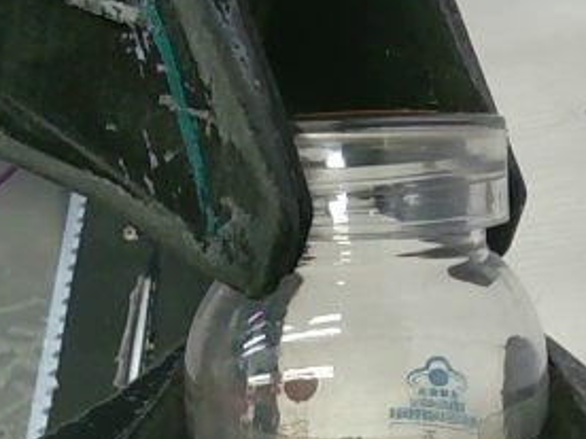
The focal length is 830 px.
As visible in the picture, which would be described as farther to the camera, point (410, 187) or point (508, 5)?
point (508, 5)

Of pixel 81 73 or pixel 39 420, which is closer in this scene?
pixel 81 73

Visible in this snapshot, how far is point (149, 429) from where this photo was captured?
99 millimetres

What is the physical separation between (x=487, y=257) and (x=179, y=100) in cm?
4.2

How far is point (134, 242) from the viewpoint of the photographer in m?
0.495

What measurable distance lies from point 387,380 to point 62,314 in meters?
0.424

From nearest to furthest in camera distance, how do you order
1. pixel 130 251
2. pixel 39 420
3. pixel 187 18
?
pixel 187 18 < pixel 39 420 < pixel 130 251

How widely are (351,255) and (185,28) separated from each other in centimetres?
3.1

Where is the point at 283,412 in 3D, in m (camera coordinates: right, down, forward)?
(-0.001, 0.022, 0.094)

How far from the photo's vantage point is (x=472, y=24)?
0.485 m

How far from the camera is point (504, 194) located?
0.102 meters

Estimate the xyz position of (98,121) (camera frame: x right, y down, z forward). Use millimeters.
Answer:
(-23, -12, 104)

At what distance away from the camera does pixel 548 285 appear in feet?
1.276

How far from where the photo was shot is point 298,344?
0.309ft

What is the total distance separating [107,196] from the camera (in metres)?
0.106

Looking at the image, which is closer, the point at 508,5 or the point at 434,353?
the point at 434,353

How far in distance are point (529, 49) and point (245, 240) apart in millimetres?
407

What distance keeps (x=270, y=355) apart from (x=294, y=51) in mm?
70

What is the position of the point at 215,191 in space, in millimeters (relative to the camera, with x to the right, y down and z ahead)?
(-8, -3, 92)

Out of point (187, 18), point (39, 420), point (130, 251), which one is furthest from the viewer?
point (130, 251)

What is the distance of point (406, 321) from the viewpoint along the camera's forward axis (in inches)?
3.68

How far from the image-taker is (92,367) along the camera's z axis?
46.4 cm
